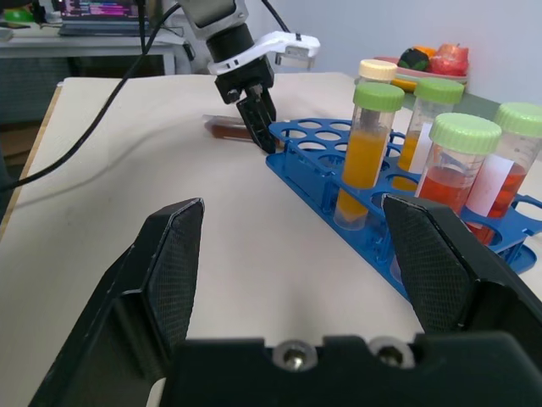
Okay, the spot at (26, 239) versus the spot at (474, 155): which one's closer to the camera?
the spot at (474, 155)
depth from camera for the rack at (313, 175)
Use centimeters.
29.4 centimeters
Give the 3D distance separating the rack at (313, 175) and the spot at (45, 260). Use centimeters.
21.4 centimeters
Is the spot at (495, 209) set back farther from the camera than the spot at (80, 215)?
nope
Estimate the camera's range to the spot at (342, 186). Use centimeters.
26.1 centimeters
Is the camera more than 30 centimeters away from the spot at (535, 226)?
nope
